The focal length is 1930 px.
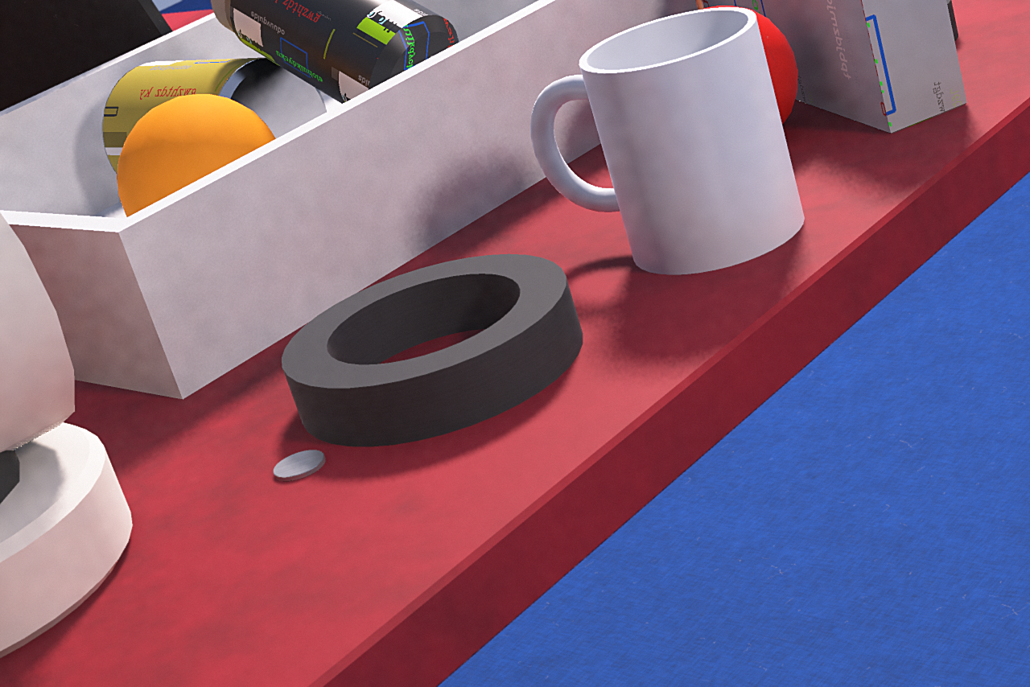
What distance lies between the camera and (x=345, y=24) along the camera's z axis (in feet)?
3.001

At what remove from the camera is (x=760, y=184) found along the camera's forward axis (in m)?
0.745

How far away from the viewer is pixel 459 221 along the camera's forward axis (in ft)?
2.903

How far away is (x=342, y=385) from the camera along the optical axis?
68.6 centimetres

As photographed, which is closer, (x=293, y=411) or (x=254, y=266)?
(x=293, y=411)

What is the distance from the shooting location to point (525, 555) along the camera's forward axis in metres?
0.611

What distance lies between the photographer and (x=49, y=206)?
3.484ft

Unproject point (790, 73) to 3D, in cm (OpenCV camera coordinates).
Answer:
(12.1, -11.9, 85.0)

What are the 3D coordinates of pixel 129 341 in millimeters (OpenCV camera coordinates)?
(-159, -1, 795)

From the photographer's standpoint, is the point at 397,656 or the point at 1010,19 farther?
the point at 1010,19

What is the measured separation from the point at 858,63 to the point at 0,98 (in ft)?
2.141

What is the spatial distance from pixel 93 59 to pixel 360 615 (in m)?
0.687

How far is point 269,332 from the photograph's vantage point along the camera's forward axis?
81.5 centimetres

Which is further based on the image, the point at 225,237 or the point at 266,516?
the point at 225,237

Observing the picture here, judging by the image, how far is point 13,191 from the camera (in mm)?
1046

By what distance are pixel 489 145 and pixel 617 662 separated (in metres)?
1.124

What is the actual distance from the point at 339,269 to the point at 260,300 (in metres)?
0.044
